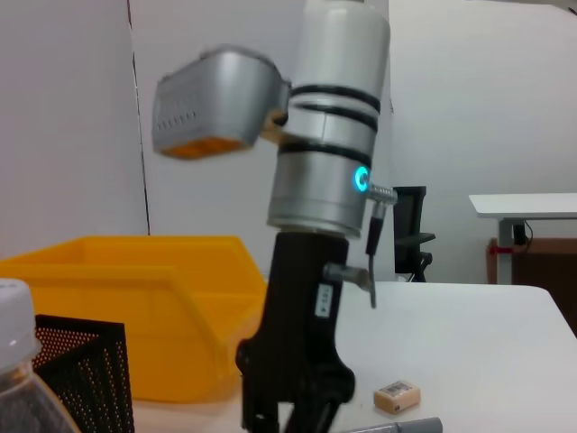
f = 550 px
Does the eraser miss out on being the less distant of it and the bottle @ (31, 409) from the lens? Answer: yes
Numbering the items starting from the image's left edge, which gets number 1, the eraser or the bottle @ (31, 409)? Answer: the bottle
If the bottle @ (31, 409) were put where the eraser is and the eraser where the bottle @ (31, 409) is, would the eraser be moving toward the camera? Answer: yes
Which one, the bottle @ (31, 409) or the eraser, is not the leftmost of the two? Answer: the eraser
